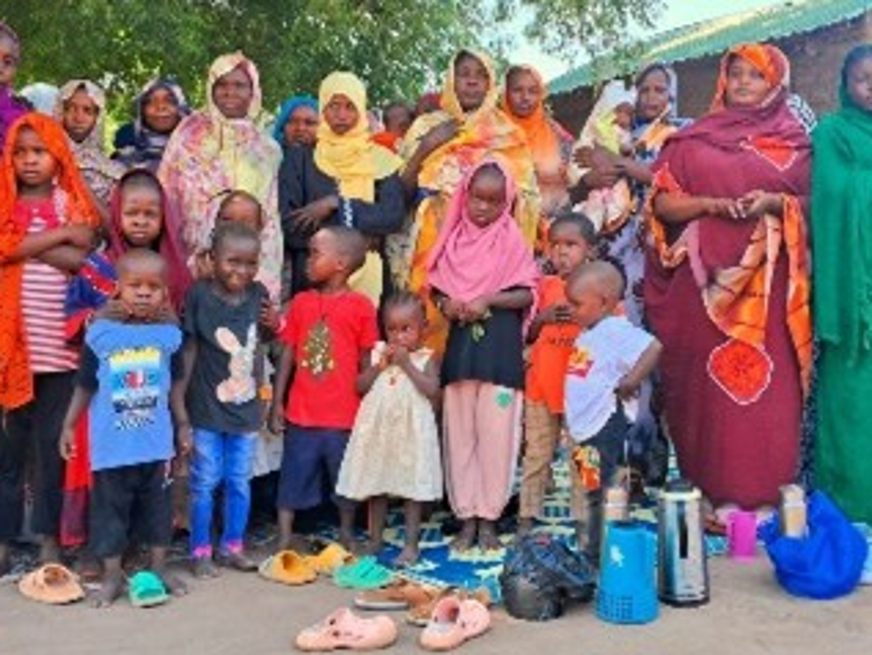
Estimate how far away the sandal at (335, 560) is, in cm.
432.0
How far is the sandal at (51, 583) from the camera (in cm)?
394.8
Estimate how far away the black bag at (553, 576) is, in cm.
377.0
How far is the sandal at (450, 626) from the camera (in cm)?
351.2
